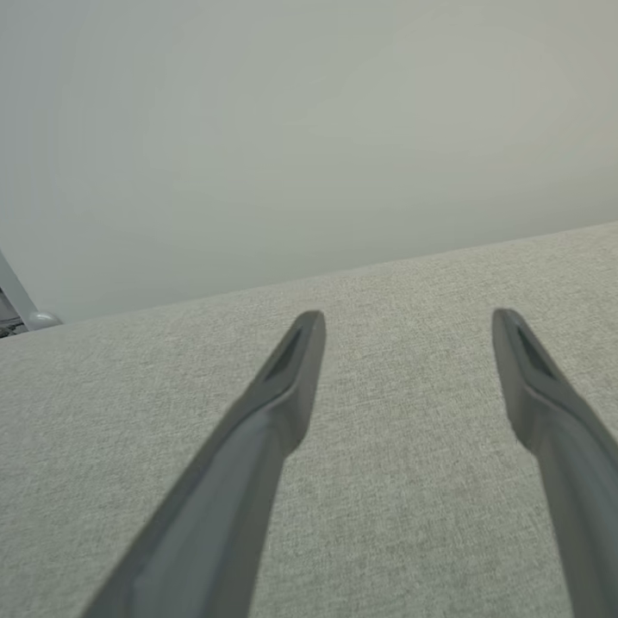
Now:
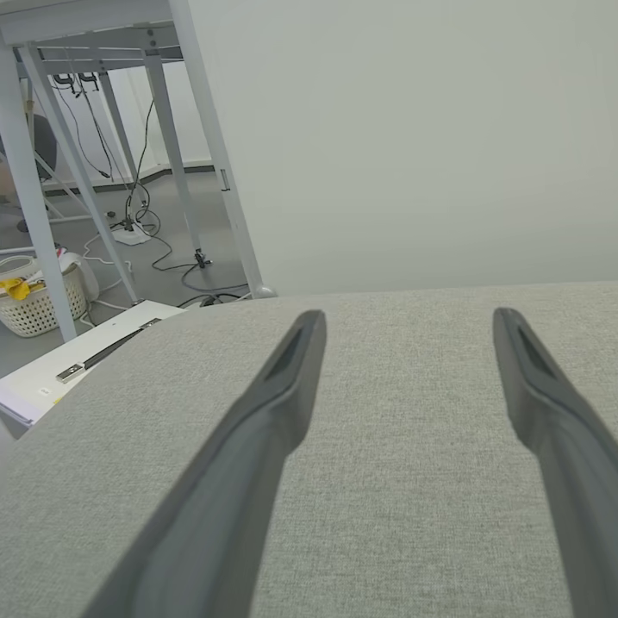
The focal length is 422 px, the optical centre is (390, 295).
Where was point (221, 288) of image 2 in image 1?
[17, 317]
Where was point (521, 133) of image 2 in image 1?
[331, 80]
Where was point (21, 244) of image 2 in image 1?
out of view
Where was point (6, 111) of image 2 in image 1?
out of view
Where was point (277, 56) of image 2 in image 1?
out of view
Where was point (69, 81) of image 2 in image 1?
out of view
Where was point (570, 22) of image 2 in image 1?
out of view
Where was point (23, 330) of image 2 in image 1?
out of view
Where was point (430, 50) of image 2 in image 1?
out of view
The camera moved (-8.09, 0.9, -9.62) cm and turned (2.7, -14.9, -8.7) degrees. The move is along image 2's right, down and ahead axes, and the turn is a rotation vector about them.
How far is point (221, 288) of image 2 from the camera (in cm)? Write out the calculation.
In image 1: (17, 317)
Lens distortion: too large to triangulate
Estimated depth ~ 121.5 cm
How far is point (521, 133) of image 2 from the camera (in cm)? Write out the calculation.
In image 1: (331, 80)
Lens distortion: small
Without the rotation = (331, 80) rotated by (-2.7, 14.9, 8.7) degrees = (472, 105)
Parallax in x = 472 - 521 = -49 px
Pixels from centre = 472 - 390 = 82 px
Depth = (focal length * move right - pixels from centre * move ahead) / parallax = (422 * (-8.09) - 82 * (-9.62)) / (-49) = (-3413.98 - (-788.84)) / (-49) = -2625.14 / (-49) = 53.6 cm
